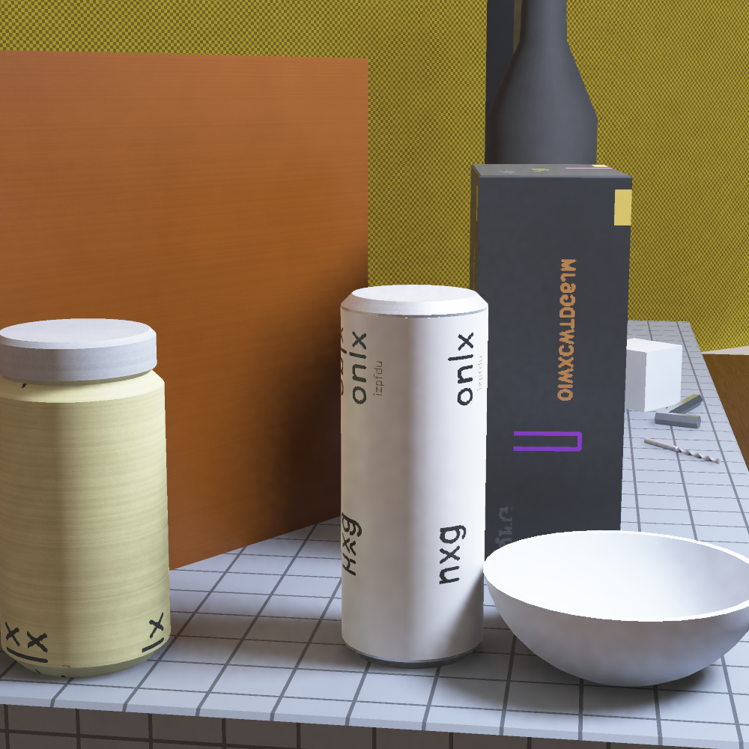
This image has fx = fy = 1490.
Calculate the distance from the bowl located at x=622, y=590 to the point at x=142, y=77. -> approx. 280 millimetres
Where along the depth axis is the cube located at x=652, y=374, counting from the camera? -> approx. 966 millimetres
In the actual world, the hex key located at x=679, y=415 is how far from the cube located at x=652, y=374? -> approx. 51 millimetres
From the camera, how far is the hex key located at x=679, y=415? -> approx. 922 millimetres
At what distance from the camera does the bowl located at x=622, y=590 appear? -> approx. 580 millimetres
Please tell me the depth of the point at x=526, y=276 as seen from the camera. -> approx. 619 millimetres
